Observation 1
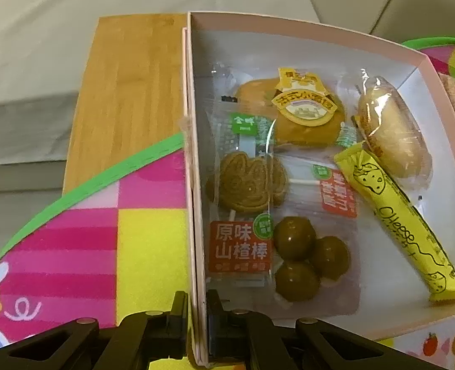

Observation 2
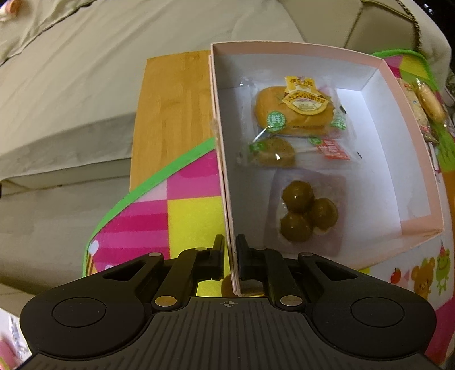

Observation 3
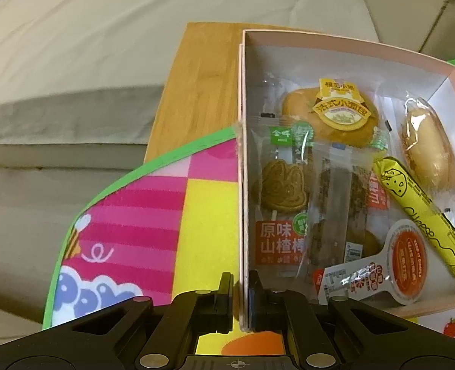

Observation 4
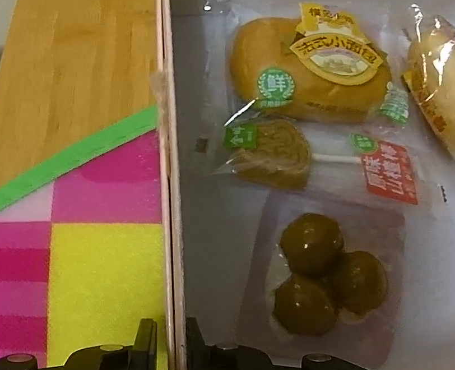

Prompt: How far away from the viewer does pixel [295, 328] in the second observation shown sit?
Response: About 1.9 inches.

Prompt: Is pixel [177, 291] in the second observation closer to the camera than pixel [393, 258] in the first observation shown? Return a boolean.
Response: True

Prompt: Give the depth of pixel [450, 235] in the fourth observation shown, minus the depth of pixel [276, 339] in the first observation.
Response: 4.7 inches.

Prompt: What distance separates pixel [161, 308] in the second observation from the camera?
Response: About 2.4 inches.

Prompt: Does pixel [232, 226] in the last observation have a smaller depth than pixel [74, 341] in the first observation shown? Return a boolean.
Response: False

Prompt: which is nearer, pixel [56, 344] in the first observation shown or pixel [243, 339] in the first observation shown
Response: Pixel [56, 344] in the first observation shown.

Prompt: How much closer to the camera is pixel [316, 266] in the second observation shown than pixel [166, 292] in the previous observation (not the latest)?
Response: 3.2 inches.

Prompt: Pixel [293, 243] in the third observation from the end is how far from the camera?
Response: About 7.3 inches.

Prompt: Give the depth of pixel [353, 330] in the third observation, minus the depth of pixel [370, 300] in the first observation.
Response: -4.6 inches.

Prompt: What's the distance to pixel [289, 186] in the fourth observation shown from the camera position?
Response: About 7.5 inches.

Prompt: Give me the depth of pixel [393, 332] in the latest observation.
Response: About 6.9 inches.

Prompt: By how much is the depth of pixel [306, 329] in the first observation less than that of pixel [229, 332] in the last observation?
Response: 3.1 inches.

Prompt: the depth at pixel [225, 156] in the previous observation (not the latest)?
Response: About 7.4 inches.

